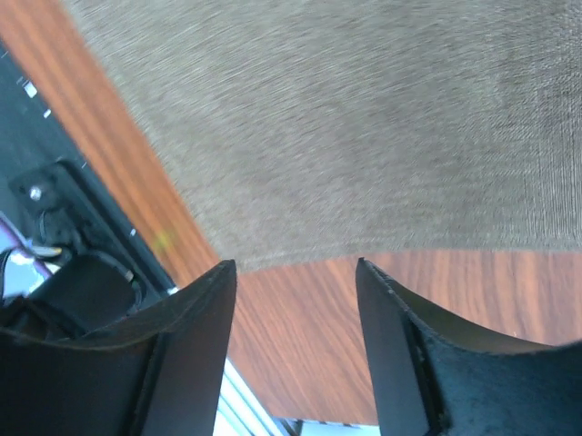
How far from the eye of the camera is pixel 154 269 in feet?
0.975

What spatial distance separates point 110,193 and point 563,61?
277 millimetres

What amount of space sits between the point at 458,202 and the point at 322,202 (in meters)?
0.075

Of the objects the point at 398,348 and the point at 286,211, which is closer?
the point at 398,348

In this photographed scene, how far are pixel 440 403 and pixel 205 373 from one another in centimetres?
6.4

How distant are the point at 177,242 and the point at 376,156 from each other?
166mm

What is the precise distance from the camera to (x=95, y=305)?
26.3cm

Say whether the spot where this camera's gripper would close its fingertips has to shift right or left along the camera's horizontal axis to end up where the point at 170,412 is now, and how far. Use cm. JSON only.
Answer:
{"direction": "left", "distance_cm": 2.6}

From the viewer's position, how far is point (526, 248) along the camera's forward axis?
0.635 feet

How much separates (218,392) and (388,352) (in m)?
0.059

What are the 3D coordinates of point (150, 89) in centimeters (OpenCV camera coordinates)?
(-8.4, -7.6, 20.2)

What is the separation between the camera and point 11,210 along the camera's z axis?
28.3cm

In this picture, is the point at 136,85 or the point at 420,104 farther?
the point at 136,85

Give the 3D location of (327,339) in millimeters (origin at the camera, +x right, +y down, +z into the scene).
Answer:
(24, 94, 290)

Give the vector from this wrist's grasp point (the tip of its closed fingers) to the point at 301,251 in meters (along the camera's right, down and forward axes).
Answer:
(0.004, 0.001, 0.093)

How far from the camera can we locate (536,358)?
0.042 m

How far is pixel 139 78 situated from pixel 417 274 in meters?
0.202

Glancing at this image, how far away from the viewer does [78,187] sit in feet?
0.853

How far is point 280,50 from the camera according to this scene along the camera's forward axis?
17.0 centimetres

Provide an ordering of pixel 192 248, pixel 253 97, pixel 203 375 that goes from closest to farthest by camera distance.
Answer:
pixel 203 375, pixel 253 97, pixel 192 248

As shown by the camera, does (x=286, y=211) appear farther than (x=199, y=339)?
Yes

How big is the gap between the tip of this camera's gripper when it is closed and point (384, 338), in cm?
5.6

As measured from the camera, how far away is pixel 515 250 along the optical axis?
0.642ft

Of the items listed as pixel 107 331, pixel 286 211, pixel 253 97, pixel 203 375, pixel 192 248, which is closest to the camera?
pixel 107 331

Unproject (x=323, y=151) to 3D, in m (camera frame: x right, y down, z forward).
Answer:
(0.013, -0.039, 0.194)

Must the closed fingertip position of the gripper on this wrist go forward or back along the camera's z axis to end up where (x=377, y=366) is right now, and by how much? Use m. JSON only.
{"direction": "back", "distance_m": 0.040}

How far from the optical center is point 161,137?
0.720 ft
